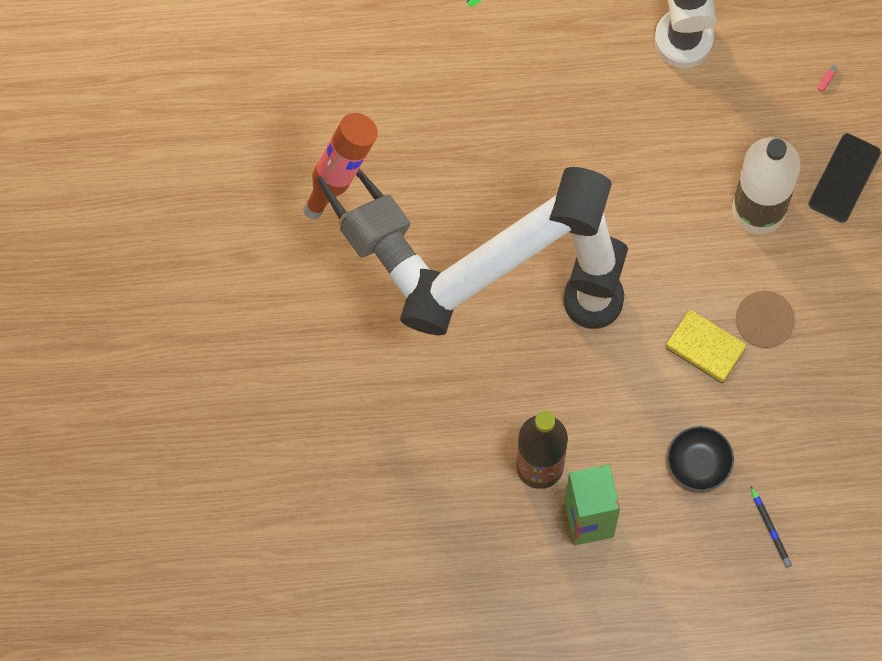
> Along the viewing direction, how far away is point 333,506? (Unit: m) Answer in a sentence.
Point 333,506 sits about 5.4m away.
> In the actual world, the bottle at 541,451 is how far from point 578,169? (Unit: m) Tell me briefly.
About 0.5m.
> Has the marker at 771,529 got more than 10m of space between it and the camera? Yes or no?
no
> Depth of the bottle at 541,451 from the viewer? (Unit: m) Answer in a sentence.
It's about 5.2m away.
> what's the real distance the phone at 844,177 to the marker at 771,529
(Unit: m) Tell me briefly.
0.6m or so.
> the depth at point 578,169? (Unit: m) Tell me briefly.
Approximately 5.0m.
